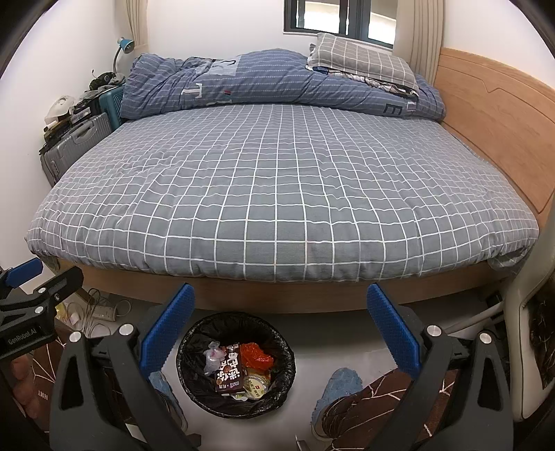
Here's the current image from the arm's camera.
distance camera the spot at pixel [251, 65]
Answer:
34.1 in
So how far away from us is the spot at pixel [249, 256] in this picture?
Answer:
13.3 in
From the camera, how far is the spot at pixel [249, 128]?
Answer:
27.9 in
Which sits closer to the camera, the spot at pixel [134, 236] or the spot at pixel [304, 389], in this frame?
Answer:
The spot at pixel [134, 236]
